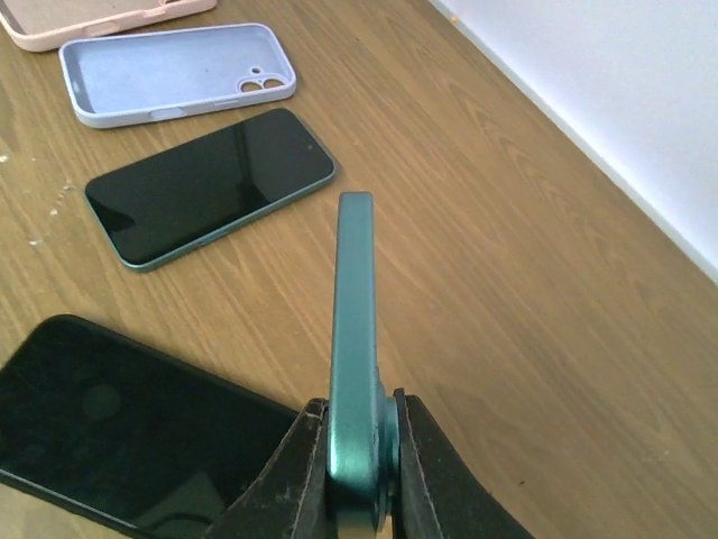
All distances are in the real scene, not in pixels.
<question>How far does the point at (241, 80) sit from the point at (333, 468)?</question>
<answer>32.6cm.</answer>
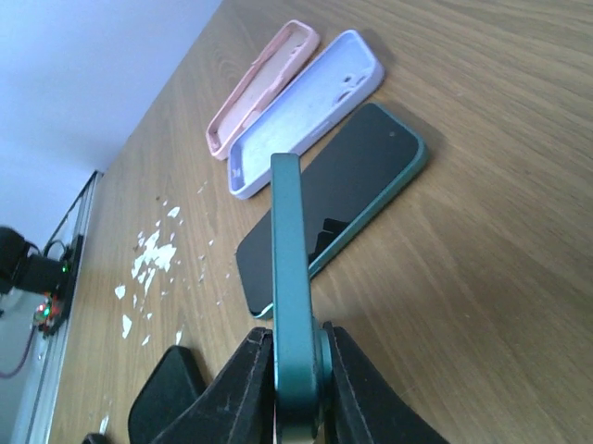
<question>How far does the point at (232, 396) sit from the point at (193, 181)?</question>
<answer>36.9cm.</answer>
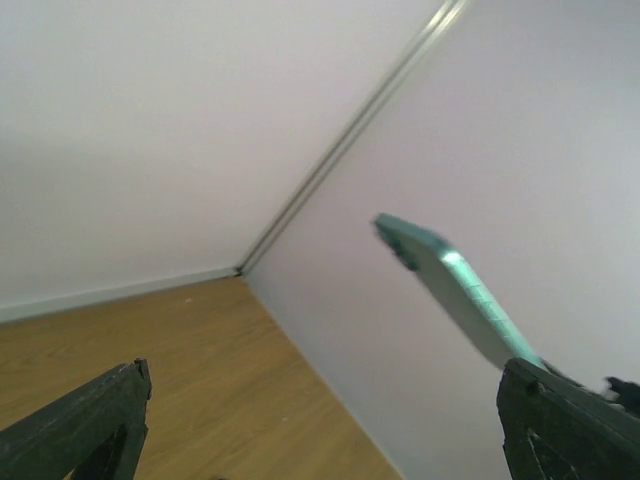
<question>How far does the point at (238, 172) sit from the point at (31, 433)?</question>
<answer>62.8cm.</answer>
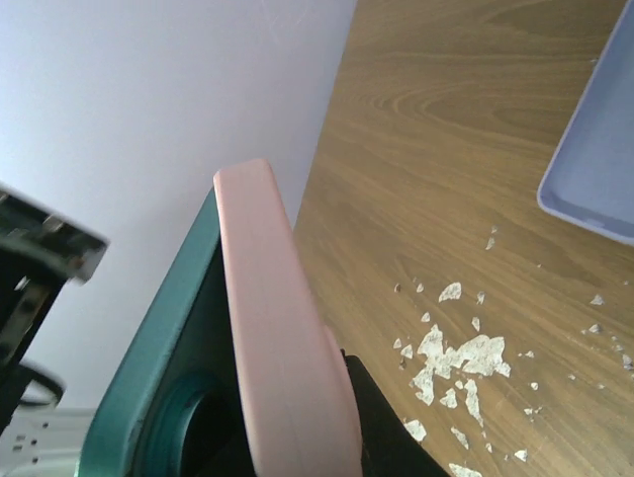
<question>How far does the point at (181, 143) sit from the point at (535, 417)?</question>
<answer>61.9cm.</answer>
